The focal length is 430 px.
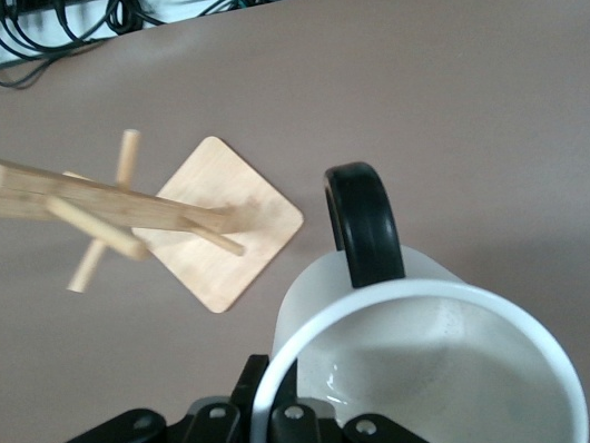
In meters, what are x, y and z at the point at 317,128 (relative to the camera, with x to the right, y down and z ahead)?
(0.027, -0.112, 0.523)

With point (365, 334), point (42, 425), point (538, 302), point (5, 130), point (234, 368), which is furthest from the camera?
point (5, 130)

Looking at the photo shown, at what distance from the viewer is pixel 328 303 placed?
0.124 meters

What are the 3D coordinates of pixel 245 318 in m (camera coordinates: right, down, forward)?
(-0.060, 0.119, 0.522)

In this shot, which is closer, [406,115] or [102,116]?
[406,115]

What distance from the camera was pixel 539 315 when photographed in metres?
0.470

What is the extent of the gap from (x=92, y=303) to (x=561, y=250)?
0.568m

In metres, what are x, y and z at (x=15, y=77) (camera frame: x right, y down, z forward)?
(-0.385, -0.198, 0.593)

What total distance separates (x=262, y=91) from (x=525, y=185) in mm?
328

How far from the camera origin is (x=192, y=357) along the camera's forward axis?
0.530m

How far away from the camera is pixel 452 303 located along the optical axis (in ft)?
0.603

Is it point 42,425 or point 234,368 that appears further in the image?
point 42,425

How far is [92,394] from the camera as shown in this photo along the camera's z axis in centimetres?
54.8

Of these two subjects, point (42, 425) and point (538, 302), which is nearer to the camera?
point (538, 302)

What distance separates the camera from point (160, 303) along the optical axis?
541 millimetres

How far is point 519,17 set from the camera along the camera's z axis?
0.495 meters

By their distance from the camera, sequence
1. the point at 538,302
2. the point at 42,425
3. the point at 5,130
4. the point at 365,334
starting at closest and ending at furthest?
1. the point at 365,334
2. the point at 538,302
3. the point at 42,425
4. the point at 5,130

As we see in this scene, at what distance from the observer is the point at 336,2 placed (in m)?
0.530

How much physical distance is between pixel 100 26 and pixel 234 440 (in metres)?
0.596

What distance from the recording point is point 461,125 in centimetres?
49.7

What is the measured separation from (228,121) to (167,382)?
0.334 m

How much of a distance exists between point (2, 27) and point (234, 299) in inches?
19.11
